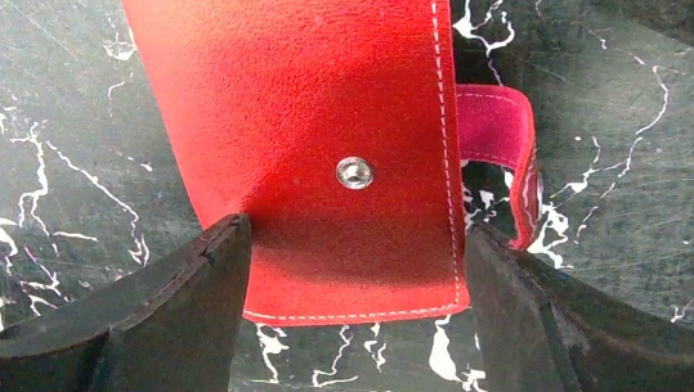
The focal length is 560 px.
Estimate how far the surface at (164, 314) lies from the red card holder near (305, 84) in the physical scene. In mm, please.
56 millimeters
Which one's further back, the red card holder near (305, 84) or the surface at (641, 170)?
The surface at (641, 170) is the more distant one.
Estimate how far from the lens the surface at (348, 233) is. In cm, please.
It's 14.3 centimeters away.
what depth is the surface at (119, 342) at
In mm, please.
The depth is 75 millimeters.
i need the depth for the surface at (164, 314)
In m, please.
Maybe 0.090 meters.
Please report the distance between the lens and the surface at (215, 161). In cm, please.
Approximately 13.5 centimeters.
